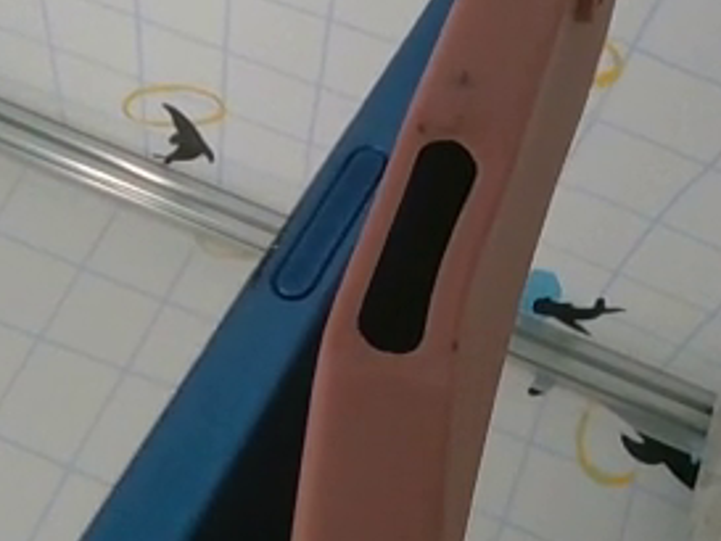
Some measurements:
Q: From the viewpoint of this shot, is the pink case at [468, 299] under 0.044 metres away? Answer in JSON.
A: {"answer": false}
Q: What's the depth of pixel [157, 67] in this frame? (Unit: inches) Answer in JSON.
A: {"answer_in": 31.0}
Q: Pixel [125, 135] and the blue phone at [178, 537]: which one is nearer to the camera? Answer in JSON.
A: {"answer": "blue phone at [178, 537]"}
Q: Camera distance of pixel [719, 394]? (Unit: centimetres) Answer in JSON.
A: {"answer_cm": 82.2}
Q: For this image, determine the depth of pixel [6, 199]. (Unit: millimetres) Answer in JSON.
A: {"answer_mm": 893}
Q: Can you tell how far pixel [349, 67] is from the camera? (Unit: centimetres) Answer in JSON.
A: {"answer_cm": 70.8}
